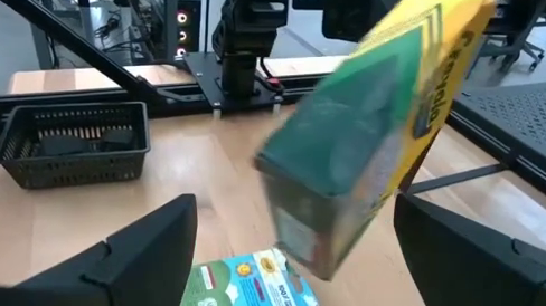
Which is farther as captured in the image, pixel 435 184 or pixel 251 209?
pixel 435 184

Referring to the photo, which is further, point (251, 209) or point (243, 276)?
point (251, 209)

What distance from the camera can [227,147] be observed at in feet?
1.71

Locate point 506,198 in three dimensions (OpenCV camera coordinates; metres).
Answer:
(0.335, 0.065, 0.524)

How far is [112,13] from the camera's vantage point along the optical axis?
8.476 ft

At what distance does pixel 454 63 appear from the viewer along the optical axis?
145 mm

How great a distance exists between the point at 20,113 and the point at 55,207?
0.14m

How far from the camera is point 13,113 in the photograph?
16.71 inches

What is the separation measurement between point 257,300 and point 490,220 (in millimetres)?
345

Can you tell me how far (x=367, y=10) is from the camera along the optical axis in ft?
0.79

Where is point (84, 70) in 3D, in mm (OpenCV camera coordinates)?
(-337, -147, 639)

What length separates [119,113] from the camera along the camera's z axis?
19.12 inches

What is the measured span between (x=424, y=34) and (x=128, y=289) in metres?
0.13

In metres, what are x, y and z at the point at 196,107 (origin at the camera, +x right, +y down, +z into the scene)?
(-0.122, -0.072, 0.575)

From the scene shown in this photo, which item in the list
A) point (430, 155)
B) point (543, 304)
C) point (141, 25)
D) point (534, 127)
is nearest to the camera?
point (543, 304)

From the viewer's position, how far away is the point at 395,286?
376mm

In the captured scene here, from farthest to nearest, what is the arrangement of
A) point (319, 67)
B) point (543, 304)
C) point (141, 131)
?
point (319, 67) > point (141, 131) > point (543, 304)

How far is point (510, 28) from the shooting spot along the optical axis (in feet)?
0.83

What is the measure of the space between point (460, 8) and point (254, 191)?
349mm

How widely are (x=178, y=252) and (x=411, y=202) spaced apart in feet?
0.20

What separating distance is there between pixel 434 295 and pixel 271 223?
0.34 metres

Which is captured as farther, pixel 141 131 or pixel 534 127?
pixel 141 131

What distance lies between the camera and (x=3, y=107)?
1.617 feet
